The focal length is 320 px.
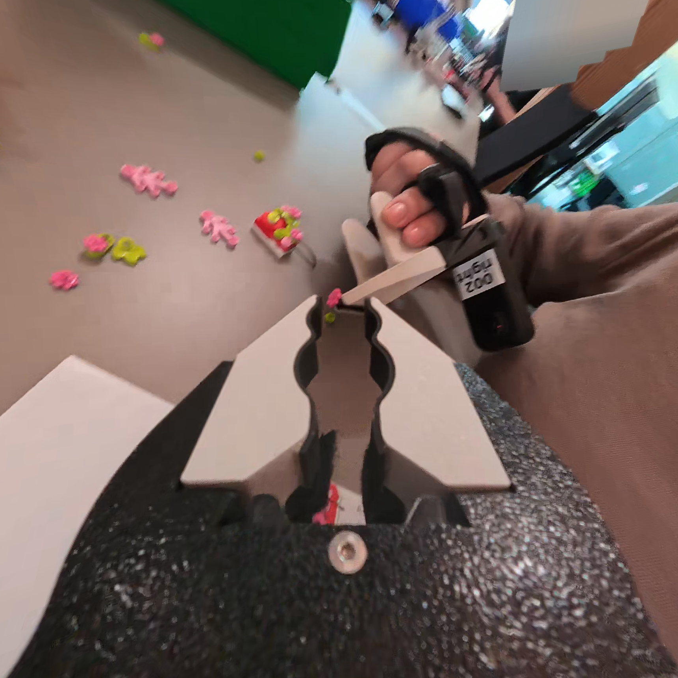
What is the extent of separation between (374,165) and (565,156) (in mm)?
1732

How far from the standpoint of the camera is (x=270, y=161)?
0.959ft

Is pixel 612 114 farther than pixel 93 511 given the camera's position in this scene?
Yes

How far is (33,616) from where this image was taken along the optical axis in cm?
10.4

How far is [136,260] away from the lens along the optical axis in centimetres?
17.8

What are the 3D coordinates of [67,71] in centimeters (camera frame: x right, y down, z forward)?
(-18.1, -18.0, 21.1)

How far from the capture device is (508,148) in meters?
0.859

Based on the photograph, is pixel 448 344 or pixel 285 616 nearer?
pixel 285 616

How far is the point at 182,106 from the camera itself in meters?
0.258

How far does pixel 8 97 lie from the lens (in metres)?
0.181

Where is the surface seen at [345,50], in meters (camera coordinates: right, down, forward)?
(0.016, -0.621, 0.665)

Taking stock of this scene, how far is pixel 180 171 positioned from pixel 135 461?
22.8 centimetres

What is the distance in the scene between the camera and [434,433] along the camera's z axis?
7.4 cm

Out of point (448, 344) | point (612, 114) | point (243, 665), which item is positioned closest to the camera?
point (243, 665)

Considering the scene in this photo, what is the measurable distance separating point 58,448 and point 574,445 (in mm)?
283

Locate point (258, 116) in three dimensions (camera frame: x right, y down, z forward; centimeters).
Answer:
(-8.0, -22.6, 31.5)

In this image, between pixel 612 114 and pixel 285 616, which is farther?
pixel 612 114

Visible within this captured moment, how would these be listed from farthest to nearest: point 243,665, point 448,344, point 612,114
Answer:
point 612,114 > point 448,344 > point 243,665

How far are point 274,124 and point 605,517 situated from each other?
1.370 ft

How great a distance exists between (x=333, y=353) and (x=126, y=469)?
0.559 ft

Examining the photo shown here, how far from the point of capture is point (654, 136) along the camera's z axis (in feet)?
9.499

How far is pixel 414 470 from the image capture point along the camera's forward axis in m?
0.067

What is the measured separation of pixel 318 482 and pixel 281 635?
14.3 centimetres
